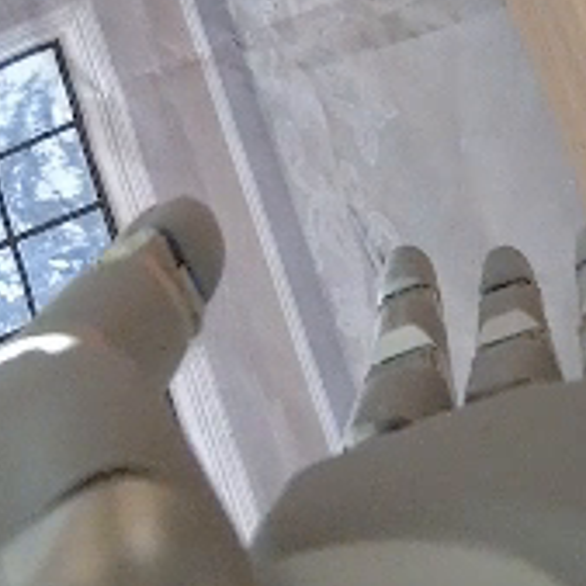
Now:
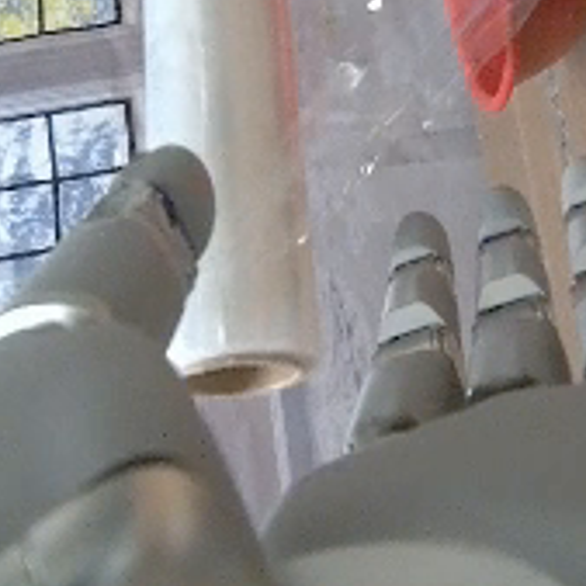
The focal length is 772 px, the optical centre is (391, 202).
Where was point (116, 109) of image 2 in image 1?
[43, 56]
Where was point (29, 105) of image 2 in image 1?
out of view
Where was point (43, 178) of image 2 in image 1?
out of view
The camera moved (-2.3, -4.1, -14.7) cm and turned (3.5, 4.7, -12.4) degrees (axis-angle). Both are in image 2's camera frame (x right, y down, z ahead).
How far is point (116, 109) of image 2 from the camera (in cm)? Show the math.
Match in image 1: (43, 56)
Lens distortion: small, but non-square pixels can throw off triangulation
Depth ≈ 66.4 cm
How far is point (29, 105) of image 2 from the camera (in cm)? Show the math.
Match in image 1: out of view, so can't triangulate
Depth ≈ 66.4 cm
